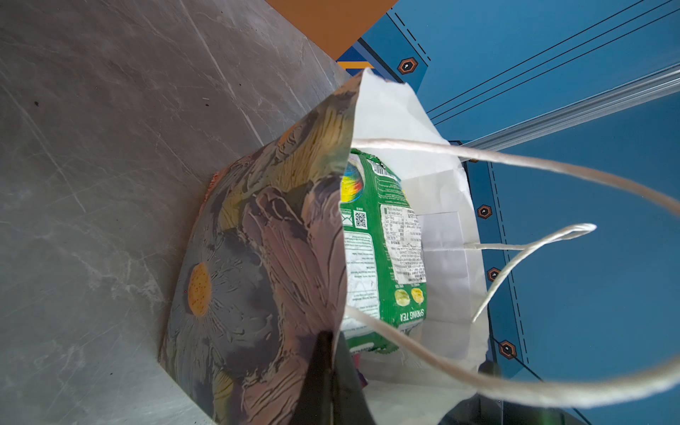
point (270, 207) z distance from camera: 120 mm
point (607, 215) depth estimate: 614 mm
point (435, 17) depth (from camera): 466 mm
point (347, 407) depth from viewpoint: 61 mm
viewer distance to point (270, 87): 412 mm
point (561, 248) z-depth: 665 mm
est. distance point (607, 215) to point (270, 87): 866 mm
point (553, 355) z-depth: 640 mm
